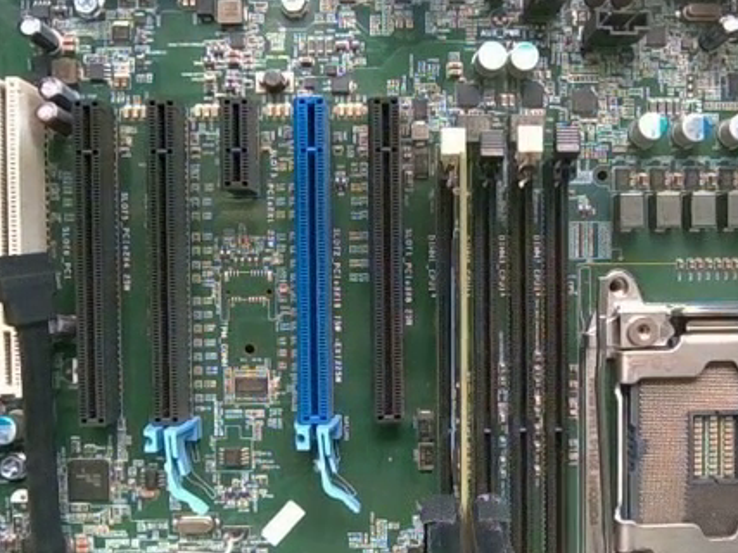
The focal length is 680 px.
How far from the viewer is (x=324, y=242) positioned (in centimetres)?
19.2

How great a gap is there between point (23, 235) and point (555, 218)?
147 mm

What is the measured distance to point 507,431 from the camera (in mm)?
193

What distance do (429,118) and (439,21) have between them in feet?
0.092

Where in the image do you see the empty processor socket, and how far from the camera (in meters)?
(718, 438), 0.191 meters

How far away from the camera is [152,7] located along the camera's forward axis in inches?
7.88

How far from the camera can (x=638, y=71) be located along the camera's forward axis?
194mm

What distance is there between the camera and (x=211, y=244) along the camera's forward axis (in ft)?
0.655

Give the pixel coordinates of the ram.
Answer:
[467, 329]

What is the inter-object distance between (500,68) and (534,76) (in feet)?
0.042

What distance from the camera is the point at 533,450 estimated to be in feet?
0.632

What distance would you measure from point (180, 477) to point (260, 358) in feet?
0.127

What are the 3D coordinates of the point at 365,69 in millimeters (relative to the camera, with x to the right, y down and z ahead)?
(-1, -59, 198)

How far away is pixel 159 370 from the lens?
0.195 metres

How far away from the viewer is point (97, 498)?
20.0 cm

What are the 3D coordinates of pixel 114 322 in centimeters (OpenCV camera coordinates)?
(-7.2, 1.3, 19.8)
